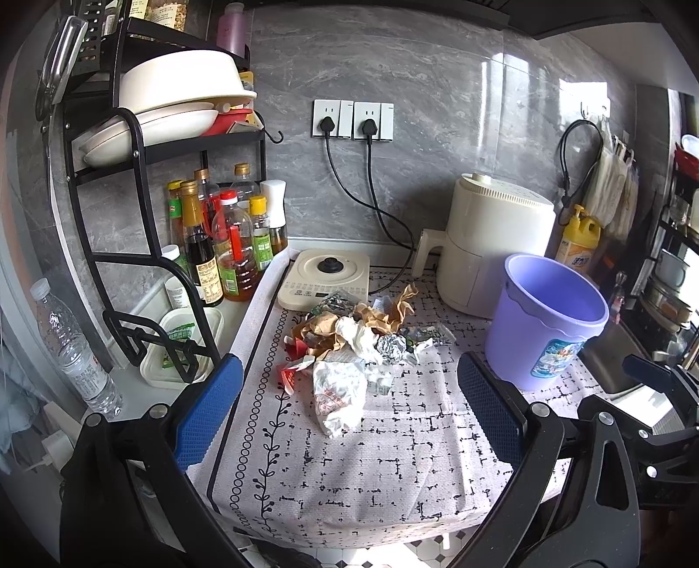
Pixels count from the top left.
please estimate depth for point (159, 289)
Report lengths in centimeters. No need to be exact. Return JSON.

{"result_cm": 44}

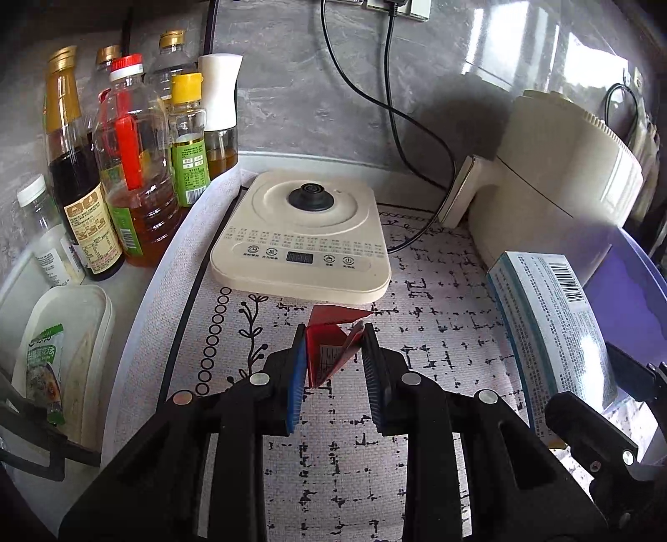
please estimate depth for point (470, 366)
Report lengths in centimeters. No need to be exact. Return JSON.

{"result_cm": 20}

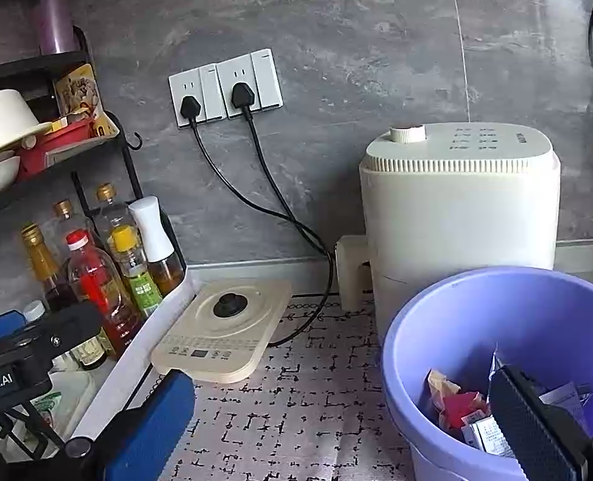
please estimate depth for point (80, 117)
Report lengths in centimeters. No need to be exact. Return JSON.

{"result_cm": 49}

